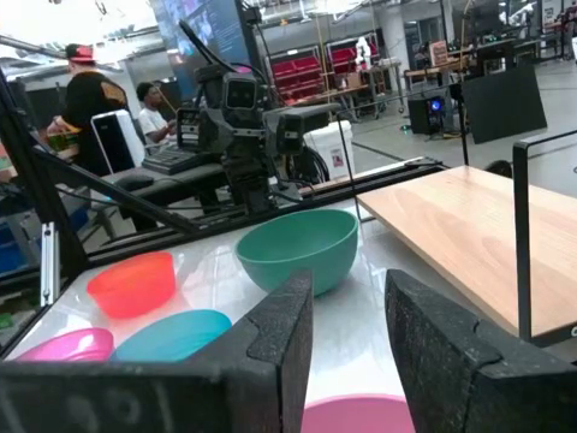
What distance separates pixel (429, 247) from the camera (metres)?

Approx. 0.409 metres

distance camera pixel (445, 386)
In metres, please.

Approx. 0.064 metres

Tell me how far into the scene pixel (96, 294) sits, measured from the camera. In metres, please.

Approx. 0.556 metres

